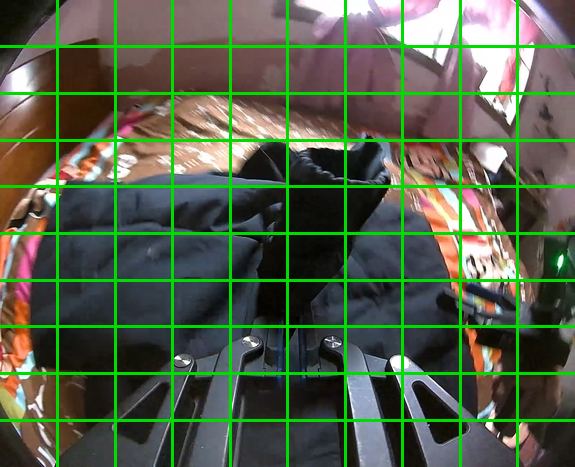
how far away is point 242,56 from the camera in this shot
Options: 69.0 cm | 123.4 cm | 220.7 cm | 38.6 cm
69.0 cm
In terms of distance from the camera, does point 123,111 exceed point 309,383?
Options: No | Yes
Yes
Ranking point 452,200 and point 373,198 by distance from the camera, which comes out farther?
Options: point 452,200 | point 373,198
point 452,200
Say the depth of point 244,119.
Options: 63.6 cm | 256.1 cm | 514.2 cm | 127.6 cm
63.6 cm
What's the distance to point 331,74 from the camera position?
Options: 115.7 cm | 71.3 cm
71.3 cm
